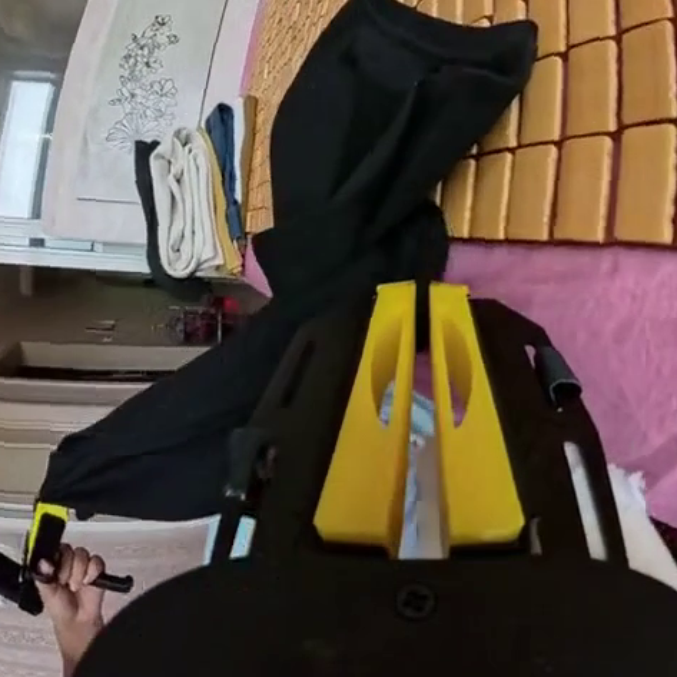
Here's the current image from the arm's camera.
[request] Give me the range from the camera to the spot at pixel <148, 354>.
[reply] approx. 3.092 m
[request] Check whether the distance from the camera to the spot at pixel <554, 43> exceeds 0.08 m. True or false?
[reply] true
[request] Tell me which of the spot at pixel <126, 368> and the spot at pixel <115, 90> is more distant from the lens.
[reply] the spot at pixel <126, 368>
[request] Answer this for the image: the spot at pixel <650, 402> closer to the camera than the spot at pixel <474, 205>? True or false?
[reply] true
[request] Give the depth of the spot at pixel <100, 337> relative to the camera.
[reply] approx. 3.157 m
[request] I want to know how far the spot at pixel <126, 368> is from the spot at pixel <100, 337>.
[reply] approx. 0.406 m
[request] How far is the spot at pixel <115, 90> located from the spot at pixel <148, 354>?
[reply] approx. 2.586 m
